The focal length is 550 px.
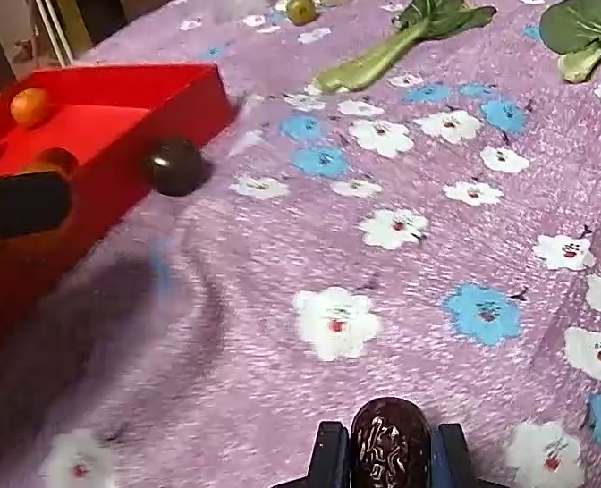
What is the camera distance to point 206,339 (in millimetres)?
182

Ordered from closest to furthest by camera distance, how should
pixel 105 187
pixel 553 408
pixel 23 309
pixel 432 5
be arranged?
pixel 553 408
pixel 23 309
pixel 105 187
pixel 432 5

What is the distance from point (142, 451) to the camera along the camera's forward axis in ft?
0.506

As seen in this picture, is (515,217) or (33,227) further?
(515,217)

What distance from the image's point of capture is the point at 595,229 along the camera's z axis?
174mm

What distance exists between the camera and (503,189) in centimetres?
20.2

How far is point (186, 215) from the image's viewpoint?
24.1 cm

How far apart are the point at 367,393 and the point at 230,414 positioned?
0.041 m

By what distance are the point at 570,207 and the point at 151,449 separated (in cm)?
16.7

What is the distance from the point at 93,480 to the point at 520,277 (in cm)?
15.1

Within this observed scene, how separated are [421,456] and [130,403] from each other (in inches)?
4.00

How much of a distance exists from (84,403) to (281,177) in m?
0.126

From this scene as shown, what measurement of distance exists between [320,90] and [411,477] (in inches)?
9.27

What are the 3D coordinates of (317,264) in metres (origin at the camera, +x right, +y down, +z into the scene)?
(0.006, 0.007, 0.196)

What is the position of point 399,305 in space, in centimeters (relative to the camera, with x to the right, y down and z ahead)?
(3.1, 2.0, 17.3)

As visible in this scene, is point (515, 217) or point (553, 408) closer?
point (553, 408)

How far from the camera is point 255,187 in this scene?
24.1cm

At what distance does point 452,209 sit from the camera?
201 millimetres

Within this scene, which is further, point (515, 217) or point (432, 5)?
point (432, 5)

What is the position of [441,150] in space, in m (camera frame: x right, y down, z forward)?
(0.060, -0.041, 0.230)

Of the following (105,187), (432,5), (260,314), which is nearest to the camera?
(260,314)

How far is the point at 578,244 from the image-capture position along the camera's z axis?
6.74 inches

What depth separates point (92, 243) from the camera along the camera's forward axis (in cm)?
24.6
